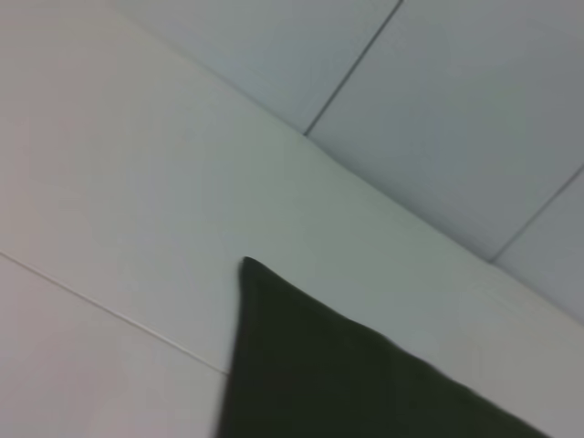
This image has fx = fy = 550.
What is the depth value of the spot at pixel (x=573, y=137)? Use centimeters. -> 82.1 cm
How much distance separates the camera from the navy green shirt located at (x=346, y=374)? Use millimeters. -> 380 mm
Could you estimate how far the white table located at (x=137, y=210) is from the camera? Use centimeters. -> 39.4 cm
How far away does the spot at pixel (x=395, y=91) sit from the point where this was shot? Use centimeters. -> 80.8 cm
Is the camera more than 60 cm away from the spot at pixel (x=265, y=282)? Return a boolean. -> False
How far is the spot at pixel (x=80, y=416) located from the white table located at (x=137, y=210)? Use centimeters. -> 18.3 cm
